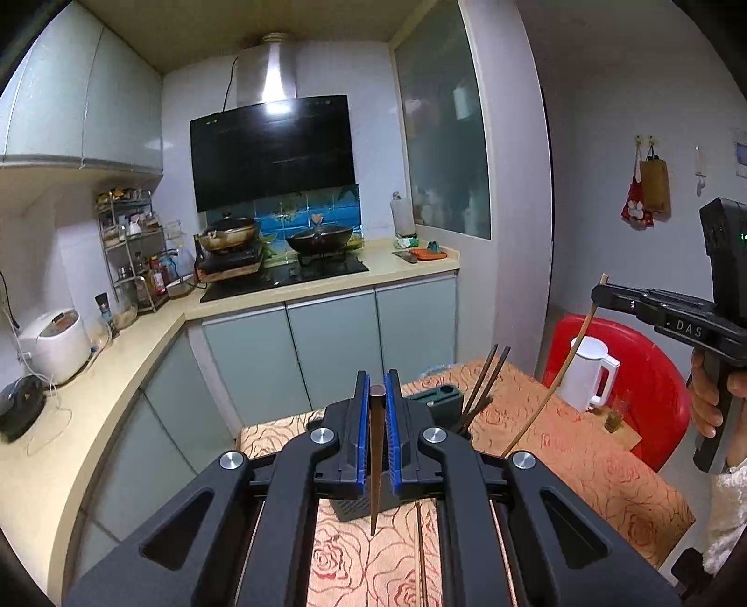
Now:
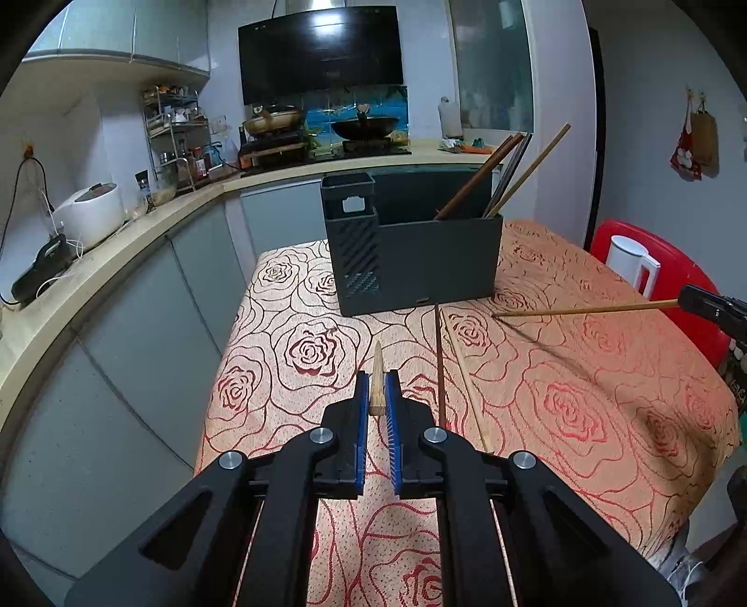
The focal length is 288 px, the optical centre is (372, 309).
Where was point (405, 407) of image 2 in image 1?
on the gripper
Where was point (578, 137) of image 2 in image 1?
[535, 235]
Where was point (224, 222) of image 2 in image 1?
[189, 352]
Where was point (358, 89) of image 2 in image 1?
[311, 193]
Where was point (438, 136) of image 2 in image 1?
[391, 234]
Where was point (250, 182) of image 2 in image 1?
[211, 311]
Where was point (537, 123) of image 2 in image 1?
[494, 228]
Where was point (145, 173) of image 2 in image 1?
[105, 295]
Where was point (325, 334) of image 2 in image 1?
[331, 542]
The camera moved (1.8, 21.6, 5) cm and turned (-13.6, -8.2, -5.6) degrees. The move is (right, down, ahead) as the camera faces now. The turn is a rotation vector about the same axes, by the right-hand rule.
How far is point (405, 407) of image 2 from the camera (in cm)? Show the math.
In image 1: it moves with the camera, so can't triangulate
Depth ≈ 9.7 cm
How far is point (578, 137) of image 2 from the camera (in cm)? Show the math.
In image 1: (535, 235)
Lens distortion: too large to triangulate
Depth ≈ 72.0 cm
